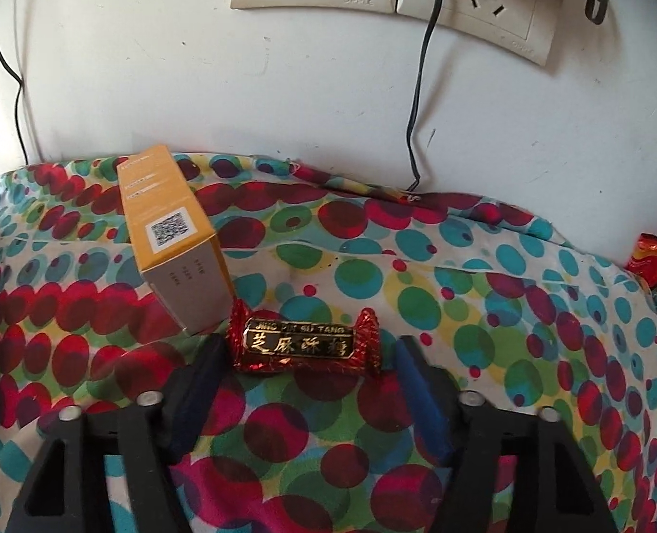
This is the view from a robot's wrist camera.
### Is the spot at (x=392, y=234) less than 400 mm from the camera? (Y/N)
Y.

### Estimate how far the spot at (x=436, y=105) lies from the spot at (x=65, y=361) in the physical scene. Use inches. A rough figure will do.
Approximately 9 in.

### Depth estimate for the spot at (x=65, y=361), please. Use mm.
Approximately 101 mm.

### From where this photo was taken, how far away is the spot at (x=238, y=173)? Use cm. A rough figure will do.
Approximately 18 cm.

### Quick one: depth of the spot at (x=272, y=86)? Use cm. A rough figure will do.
Approximately 14 cm.

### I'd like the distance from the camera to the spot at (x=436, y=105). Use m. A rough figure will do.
Approximately 0.14 m.

